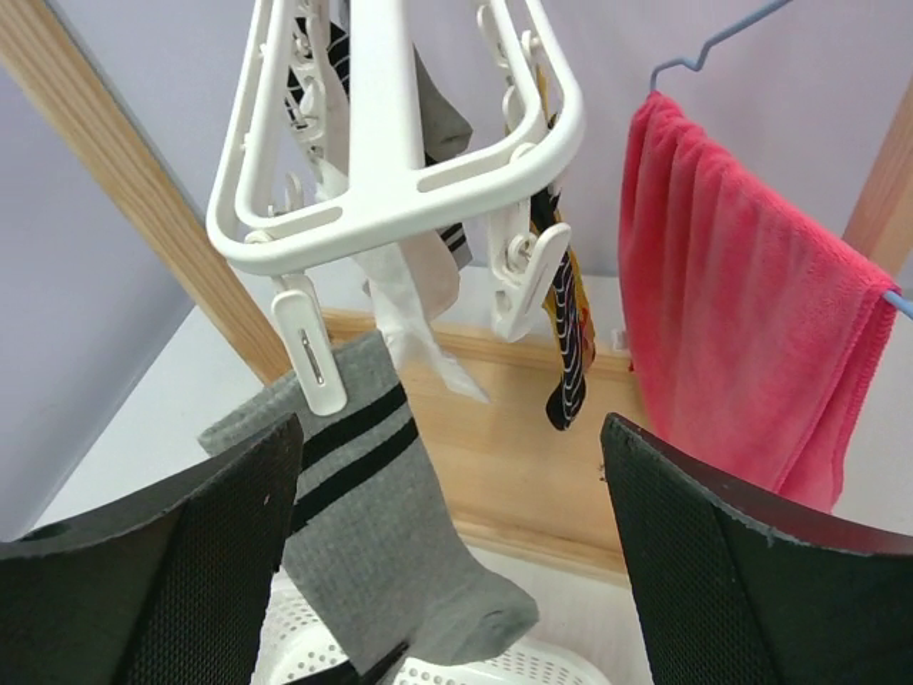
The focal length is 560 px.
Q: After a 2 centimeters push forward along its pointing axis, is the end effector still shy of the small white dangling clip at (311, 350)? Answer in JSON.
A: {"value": true}
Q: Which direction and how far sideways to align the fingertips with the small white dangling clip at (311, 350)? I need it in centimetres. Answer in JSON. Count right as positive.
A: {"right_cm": -4.5}
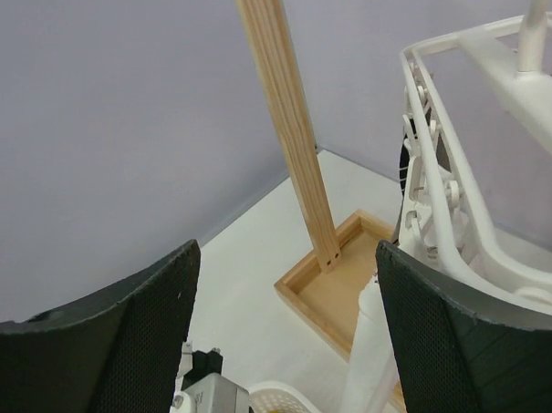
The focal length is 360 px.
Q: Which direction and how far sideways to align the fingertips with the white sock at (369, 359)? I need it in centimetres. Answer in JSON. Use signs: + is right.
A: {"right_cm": 5.1}
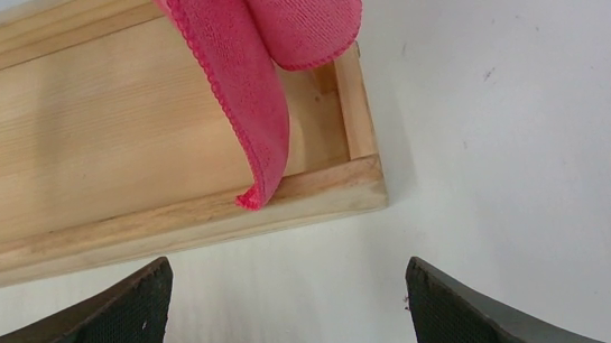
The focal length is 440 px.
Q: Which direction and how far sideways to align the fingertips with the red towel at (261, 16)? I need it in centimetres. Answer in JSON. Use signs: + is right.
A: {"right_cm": -1.0}
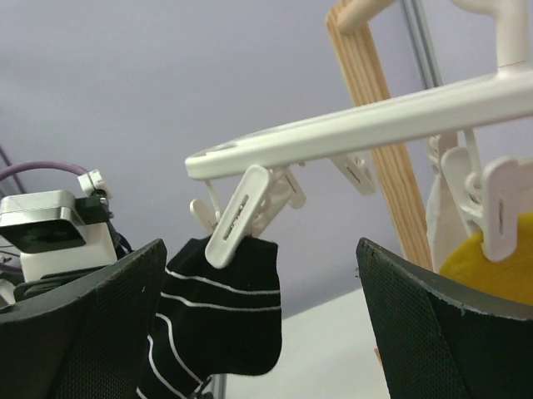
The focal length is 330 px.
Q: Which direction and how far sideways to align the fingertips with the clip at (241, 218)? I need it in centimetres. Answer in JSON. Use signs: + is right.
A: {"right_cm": -0.9}
